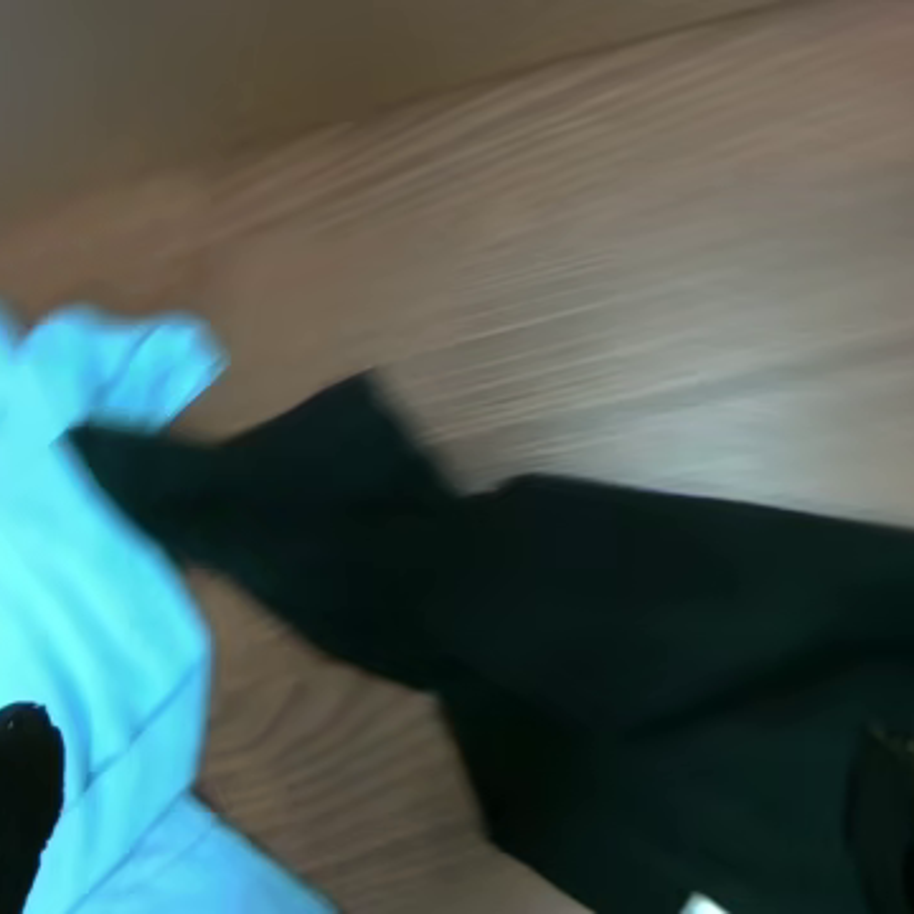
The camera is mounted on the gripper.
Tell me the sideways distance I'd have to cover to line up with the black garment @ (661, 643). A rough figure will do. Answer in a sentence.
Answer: The arm's lateral step to align the jaws with the black garment @ (661, 643) is 3 in right.
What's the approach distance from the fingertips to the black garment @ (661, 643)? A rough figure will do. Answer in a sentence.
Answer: The forward distance from the fingertips along the gripper's pointing direction to the black garment @ (661, 643) is 8 in.
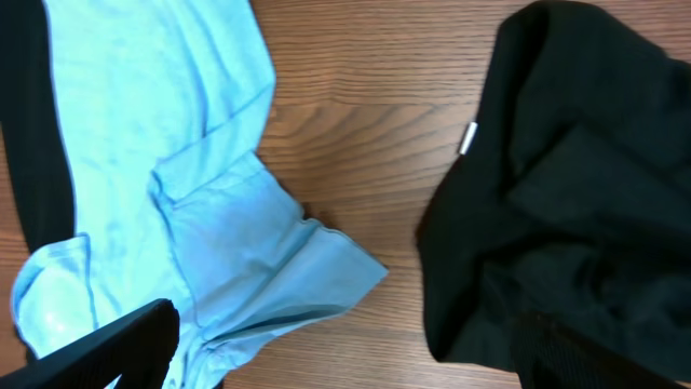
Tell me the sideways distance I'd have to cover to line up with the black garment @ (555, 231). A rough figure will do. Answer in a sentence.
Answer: The arm's lateral step to align the jaws with the black garment @ (555, 231) is 6 in right.
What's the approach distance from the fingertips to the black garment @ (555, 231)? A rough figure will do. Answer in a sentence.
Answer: The forward distance from the fingertips along the gripper's pointing direction to the black garment @ (555, 231) is 6 in.
